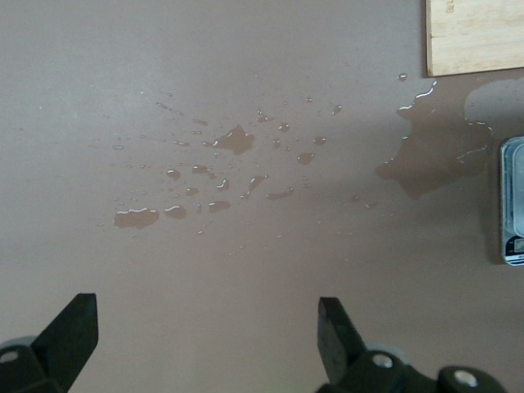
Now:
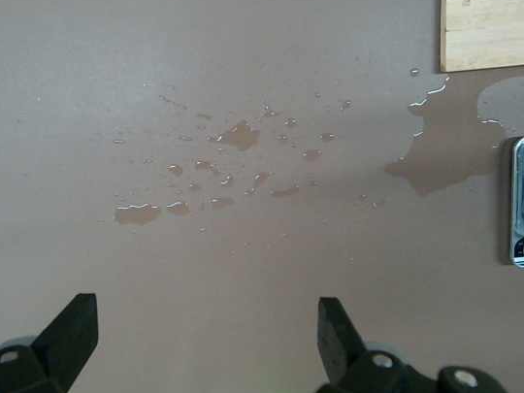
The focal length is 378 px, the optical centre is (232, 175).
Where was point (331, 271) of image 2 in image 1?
[326, 272]
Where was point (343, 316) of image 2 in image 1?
on the gripper
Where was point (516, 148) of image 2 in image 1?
[503, 149]
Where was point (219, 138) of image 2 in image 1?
[215, 143]
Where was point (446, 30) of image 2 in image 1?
[432, 36]
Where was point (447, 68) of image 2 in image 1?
[434, 72]
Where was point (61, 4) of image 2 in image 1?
[62, 16]
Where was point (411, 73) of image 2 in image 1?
[400, 78]
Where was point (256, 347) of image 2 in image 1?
[254, 349]
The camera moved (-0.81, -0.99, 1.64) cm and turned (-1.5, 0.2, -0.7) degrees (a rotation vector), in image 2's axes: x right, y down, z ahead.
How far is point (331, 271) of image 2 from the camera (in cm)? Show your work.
In image 1: (326, 272)
Lens distortion: small
Corrected for the turn = (326, 272) rotated by (1.5, -0.2, 0.7) degrees = (323, 263)
Parallax in x = 323 − 331 = -8 px, too small to triangulate
Estimated depth ≈ 60.2 cm
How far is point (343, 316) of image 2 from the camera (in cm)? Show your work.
In image 1: it moves with the camera, so can't triangulate
Estimated depth ≈ 13.0 cm
